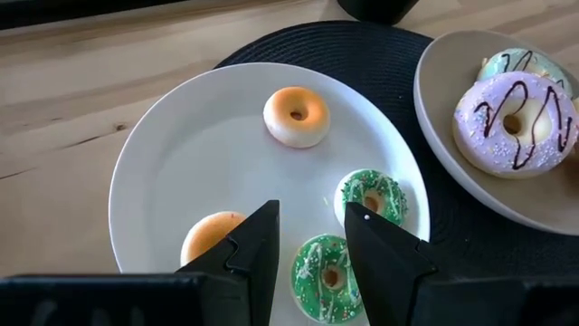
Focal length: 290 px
Operator: How far would the fingers have to move in a straight line to touch the white plate located at (x=204, y=164) (cm)? A rough figure will do. Reply in plain English.
Robot: Distance is 12 centimeters.
Operator: Relative to the hand, does the yellow donut located at (x=210, y=230) fall on the left or right? Reply in plain English.
Robot: left
Operator: Tool frame: the yellow donut located at (x=210, y=230)'s up/down offset from the tool axis (cm)? A rough figure will do. Reply in plain English.
Robot: Around 3 centimeters down, I think.
